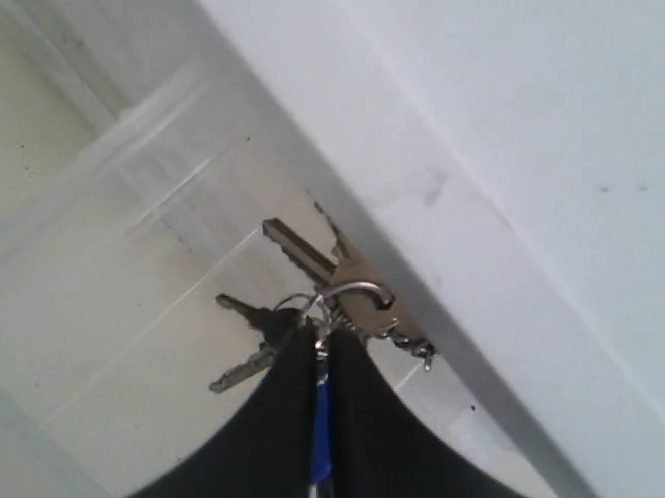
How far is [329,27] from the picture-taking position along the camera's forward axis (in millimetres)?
87

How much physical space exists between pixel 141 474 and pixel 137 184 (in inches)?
6.30

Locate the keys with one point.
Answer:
(301,259)

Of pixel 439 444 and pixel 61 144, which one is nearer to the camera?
pixel 439 444

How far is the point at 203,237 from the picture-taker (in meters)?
0.30

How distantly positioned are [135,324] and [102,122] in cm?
11.6

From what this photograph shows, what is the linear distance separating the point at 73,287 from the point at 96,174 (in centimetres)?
6.4

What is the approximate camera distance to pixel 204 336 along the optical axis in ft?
0.97

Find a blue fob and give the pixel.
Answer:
(321, 419)

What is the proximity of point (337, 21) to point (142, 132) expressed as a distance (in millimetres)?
241

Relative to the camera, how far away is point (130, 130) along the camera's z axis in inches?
11.73

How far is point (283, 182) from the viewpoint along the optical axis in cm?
32.0

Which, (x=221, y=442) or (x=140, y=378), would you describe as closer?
(x=221, y=442)

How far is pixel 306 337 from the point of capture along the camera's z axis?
0.359 feet

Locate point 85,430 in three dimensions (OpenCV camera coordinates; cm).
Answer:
(-13.0, 10.8, 27.5)

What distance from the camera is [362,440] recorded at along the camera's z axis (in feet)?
0.24

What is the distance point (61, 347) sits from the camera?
0.28m

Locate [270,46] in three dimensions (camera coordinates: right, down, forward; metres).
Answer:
(-0.010, -0.030, 0.086)

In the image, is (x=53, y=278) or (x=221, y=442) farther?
(x=53, y=278)
